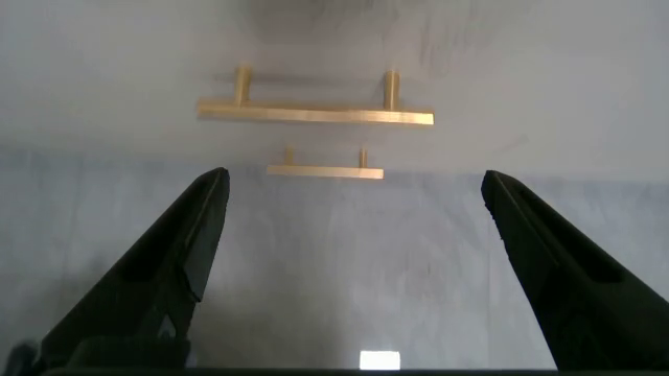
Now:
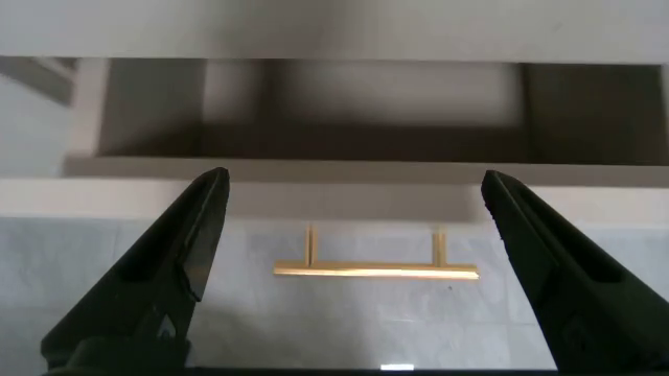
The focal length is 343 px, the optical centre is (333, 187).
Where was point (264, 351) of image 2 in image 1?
[230, 328]
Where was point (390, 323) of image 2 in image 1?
[364, 303]
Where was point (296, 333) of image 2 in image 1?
[264, 310]
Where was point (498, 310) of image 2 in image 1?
[478, 294]
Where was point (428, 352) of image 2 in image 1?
[402, 335]
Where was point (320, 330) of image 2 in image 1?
[289, 308]
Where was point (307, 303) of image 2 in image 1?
[277, 279]
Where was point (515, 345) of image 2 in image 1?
[495, 330]
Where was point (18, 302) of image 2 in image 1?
out of view
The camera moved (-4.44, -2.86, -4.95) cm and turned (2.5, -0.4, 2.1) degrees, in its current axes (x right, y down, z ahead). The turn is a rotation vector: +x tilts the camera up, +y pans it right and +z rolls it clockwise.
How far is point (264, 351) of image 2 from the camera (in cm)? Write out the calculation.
In image 1: (230, 328)
Lens distortion: small
With the camera's turn undone = (230, 328) rotated by (-2.5, 0.4, -2.1) degrees = (236, 349)
Shift in x = 236 - 264 = -28 px
Pixels from centre = 236 - 333 = -97 px
Depth = (focal length * move right - pixels from centre * move ahead) / shift = (343 * (-4.44) - (-97) * (-4.95)) / (-28) = (-1522.92 - 480.15) / (-28) = -2003.07 / (-28) = 71.5 cm
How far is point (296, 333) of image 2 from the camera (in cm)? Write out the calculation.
In image 1: (264, 310)
Lens distortion: small
With the camera's turn undone = (264, 310) rotated by (-2.5, 0.4, -2.1) degrees = (270, 329)
Shift in x = 270 - 296 = -26 px
Pixels from centre = 270 - 333 = -63 px
Depth = (focal length * move right - pixels from centre * move ahead) / shift = (343 * (-4.44) - (-63) * (-4.95)) / (-26) = (-1522.92 - 311.85) / (-26) = -1834.77 / (-26) = 70.6 cm
